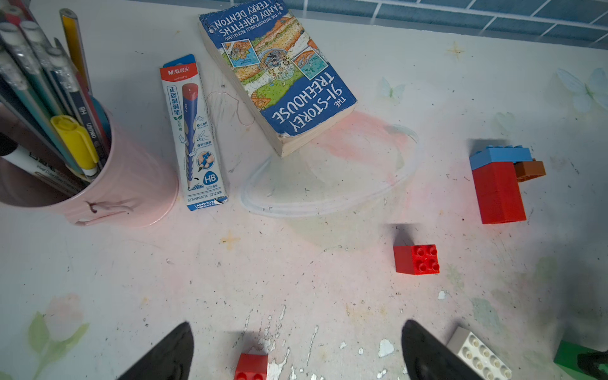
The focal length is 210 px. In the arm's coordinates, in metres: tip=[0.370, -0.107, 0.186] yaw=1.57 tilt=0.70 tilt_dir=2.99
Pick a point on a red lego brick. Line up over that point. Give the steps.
Red lego brick: at (416, 262)
Where the gripper would land: (279, 279)
Gap right in the image ≈ 0.158 m
Gap up in the image ≈ 0.019 m
Image right, in the arm's axes = (cos(yaw), sin(yaw)) = (cos(1.57), sin(1.57)) = (0.001, 1.000)
Image up, in the arm's axes = (-sin(yaw), cos(yaw)) = (-1.000, 0.001)
Move = gap right * image right + gap up * image up = 0.158 * (0.001, 1.000) + 0.019 * (-1.000, 0.001) = (-0.019, 0.158) m
Target = tip + move = (0.370, -0.107) + (-0.019, 0.158) = (0.351, 0.051) m
Distance to move = sqrt((-0.019)^2 + 0.158^2) = 0.159 m
Lined up to begin with (within 0.02 m)? 0.159 >= 0.02, so no
